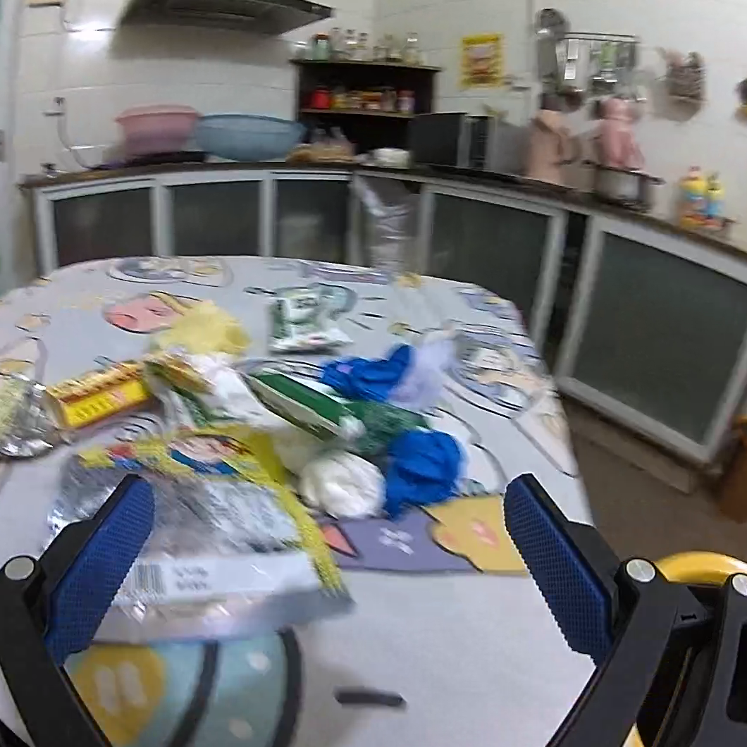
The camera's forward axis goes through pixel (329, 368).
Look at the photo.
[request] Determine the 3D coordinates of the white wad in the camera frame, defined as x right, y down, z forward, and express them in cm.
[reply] (0.7, 8.1, 26.9)
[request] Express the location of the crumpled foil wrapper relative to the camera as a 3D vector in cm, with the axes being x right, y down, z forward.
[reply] (-24.2, 5.1, 25.9)
